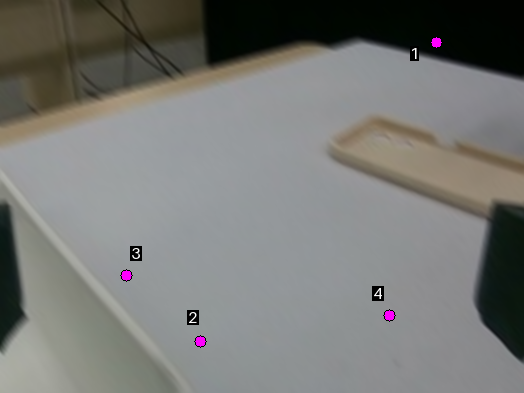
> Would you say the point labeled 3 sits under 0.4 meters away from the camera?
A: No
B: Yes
B
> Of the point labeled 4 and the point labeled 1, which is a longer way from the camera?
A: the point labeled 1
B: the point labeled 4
A
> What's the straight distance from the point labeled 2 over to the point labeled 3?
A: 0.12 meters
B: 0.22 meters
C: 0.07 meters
C
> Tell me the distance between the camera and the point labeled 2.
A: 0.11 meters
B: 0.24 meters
B
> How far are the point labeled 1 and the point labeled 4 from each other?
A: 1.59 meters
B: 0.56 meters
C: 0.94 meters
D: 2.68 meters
C
